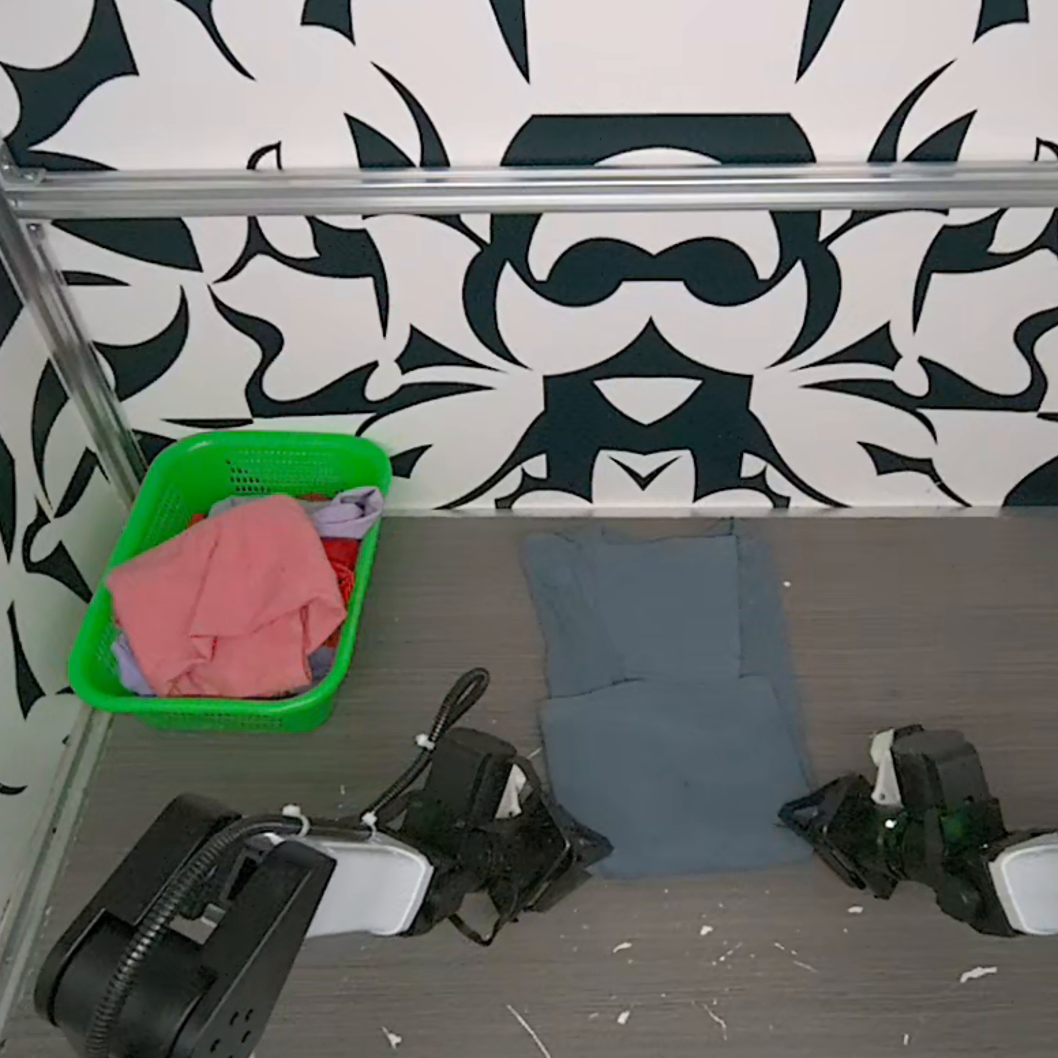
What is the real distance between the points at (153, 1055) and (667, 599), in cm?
77.1
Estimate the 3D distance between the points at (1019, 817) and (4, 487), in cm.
94.9
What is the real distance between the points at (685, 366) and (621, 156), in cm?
24.2
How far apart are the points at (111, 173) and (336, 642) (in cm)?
48.0
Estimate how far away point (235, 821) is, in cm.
54.8
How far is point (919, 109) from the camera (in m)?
0.919
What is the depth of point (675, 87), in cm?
90.3
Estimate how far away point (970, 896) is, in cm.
71.9
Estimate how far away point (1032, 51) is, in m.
0.878
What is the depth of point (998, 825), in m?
0.777
